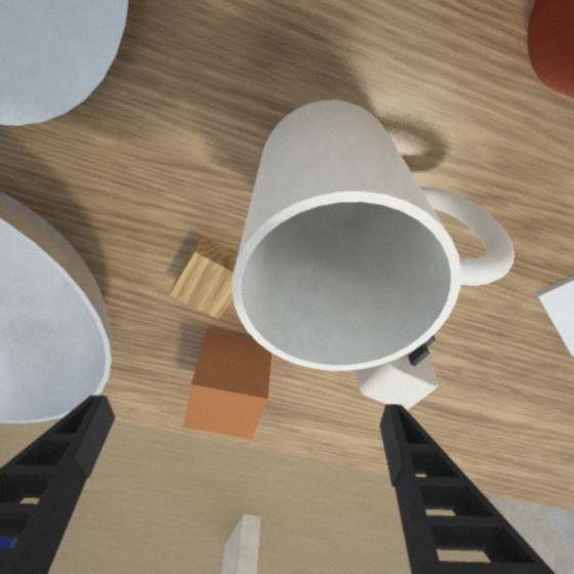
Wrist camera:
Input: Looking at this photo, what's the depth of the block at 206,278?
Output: Roughly 239 mm.
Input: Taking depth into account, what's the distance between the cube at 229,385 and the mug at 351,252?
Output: It comes to 124 mm.
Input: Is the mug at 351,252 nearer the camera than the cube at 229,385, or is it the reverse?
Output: The mug is closest.
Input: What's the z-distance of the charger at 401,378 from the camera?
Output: It's roughly 253 mm from the lens.
